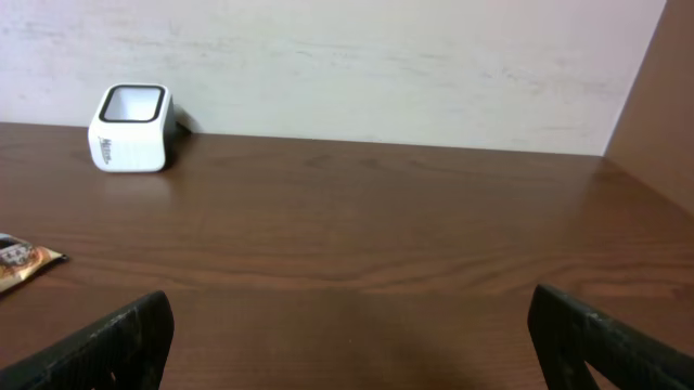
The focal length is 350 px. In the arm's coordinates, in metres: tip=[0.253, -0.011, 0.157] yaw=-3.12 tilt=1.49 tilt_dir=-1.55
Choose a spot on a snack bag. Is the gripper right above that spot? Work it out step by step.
Snack bag: pixel (22, 262)
Where the gripper would land: below the image
Offset right in the image: about -0.261 m
Offset up in the image: about 0.156 m
Image right, in the arm's axes = (cos(yaw), sin(yaw)) = (cos(-3.12), sin(-3.12)) = (-1.000, -0.022)
Image up, in the arm's axes = (-sin(yaw), cos(yaw)) = (0.022, -1.000)
Move = offset right * image right + offset up * image up = -0.261 * (-1.000, -0.022) + 0.156 * (0.022, -1.000) = (0.264, -0.150) m
Target = tip + move = (0.253, -0.011) + (0.264, -0.150) = (0.517, -0.161) m
Length of the move = sqrt(0.264^2 + (-0.150)^2) = 0.304 m
Lined up (within 0.02 m)? 0.304 >= 0.02, so no
